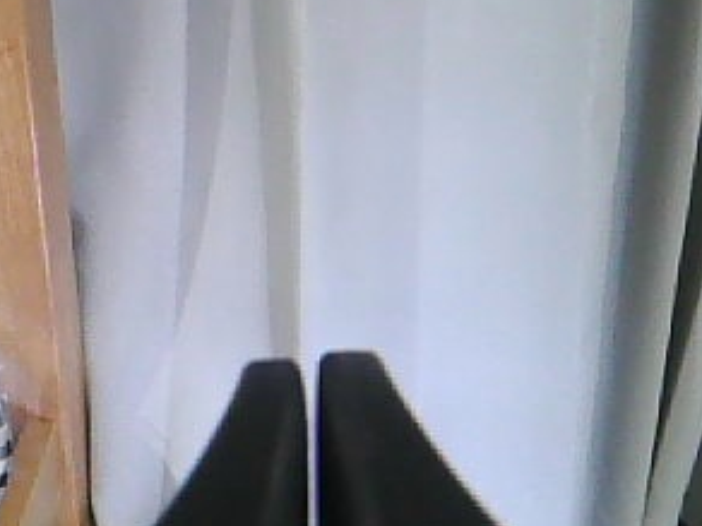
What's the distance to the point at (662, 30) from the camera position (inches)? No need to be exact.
approx. 36 in

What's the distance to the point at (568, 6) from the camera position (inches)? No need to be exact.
approx. 32 in

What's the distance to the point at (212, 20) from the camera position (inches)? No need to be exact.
approx. 34 in

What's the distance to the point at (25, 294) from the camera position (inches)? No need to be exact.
approx. 33 in

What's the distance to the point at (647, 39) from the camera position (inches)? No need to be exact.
approx. 36 in

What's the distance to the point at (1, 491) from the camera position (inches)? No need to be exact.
approx. 32 in

